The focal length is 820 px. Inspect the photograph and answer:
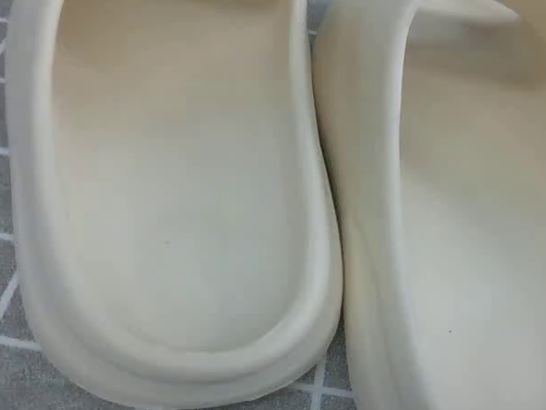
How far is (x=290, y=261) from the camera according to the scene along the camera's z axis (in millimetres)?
242

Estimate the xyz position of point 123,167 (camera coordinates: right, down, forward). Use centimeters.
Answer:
(-4.8, -1.2, 27.4)

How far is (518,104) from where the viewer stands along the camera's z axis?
305mm

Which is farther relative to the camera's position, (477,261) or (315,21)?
(315,21)

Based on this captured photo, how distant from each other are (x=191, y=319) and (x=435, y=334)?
0.231ft

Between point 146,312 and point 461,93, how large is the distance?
0.506 ft

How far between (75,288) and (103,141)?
0.075 m

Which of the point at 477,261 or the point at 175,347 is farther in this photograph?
the point at 477,261

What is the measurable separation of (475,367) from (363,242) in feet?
0.164

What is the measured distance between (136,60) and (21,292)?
0.107 m

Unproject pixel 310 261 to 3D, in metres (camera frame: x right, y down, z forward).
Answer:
(0.011, 0.016, 0.237)

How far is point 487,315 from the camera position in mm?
244

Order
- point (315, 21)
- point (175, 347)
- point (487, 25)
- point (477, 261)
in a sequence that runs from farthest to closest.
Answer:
1. point (315, 21)
2. point (487, 25)
3. point (477, 261)
4. point (175, 347)

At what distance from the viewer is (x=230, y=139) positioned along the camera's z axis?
283 millimetres

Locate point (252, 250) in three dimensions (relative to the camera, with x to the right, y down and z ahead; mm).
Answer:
(-6, 14, 248)

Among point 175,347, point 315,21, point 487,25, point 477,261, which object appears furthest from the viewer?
point 315,21

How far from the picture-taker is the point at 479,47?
311 mm

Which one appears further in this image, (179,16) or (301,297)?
(179,16)

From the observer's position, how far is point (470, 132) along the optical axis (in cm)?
30.6

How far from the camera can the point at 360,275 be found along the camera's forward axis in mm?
243

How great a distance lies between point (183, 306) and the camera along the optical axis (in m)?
0.234

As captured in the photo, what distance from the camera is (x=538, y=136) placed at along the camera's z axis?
29.6cm

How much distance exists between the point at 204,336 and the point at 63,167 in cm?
7.3
